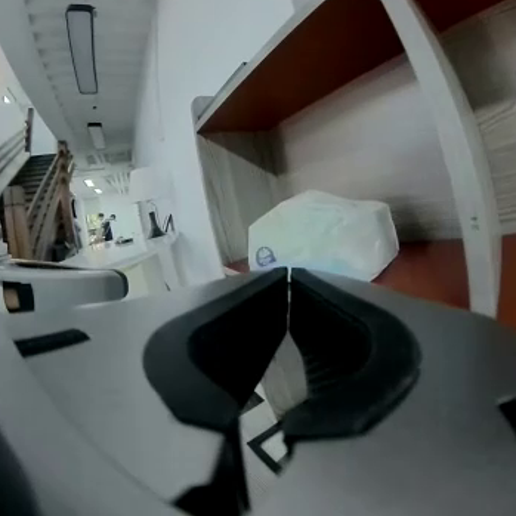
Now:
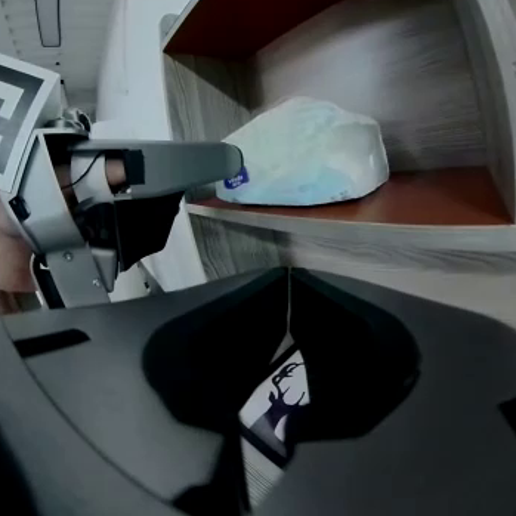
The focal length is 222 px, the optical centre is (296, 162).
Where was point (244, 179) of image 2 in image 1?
[272, 260]
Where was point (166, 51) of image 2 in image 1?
[199, 132]
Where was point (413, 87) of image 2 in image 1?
[422, 163]
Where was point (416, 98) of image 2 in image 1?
[425, 172]
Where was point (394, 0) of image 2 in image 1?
[399, 77]
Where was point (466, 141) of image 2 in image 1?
hidden
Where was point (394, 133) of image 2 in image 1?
[405, 207]
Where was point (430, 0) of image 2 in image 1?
hidden
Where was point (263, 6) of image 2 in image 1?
[281, 93]
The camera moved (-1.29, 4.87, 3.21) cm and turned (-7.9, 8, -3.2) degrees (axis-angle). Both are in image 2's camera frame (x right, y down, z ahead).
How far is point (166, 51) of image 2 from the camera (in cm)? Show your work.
In image 1: (199, 132)
Lens distortion: too large to triangulate
Depth ≈ 25.2 cm
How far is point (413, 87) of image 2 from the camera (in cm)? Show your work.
In image 1: (422, 163)
Lens distortion: too large to triangulate
Depth ≈ 19.6 cm
